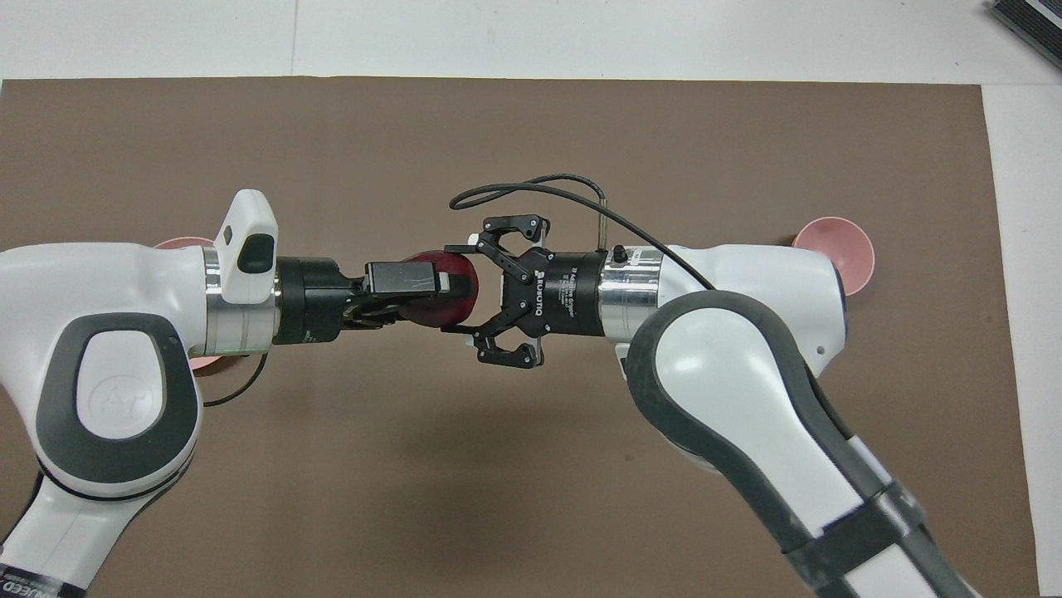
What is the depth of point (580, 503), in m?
0.842
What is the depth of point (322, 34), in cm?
93.9
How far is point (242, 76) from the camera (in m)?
0.929
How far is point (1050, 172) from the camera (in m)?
0.920
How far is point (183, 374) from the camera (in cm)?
39.2
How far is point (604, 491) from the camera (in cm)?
84.7
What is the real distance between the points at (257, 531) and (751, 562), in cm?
71.7
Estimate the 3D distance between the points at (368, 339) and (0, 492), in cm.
56.7
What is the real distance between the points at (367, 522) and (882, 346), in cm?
82.4
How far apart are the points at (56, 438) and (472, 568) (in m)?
0.603
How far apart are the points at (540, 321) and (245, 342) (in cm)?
24.6
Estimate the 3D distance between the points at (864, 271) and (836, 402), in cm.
20.2
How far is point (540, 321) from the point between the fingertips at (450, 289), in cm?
11.0
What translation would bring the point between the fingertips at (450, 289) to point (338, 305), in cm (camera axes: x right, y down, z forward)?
-8.0, 1.5, -9.6
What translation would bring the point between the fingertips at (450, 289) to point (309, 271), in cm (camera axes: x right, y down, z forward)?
-10.3, -1.4, -10.2
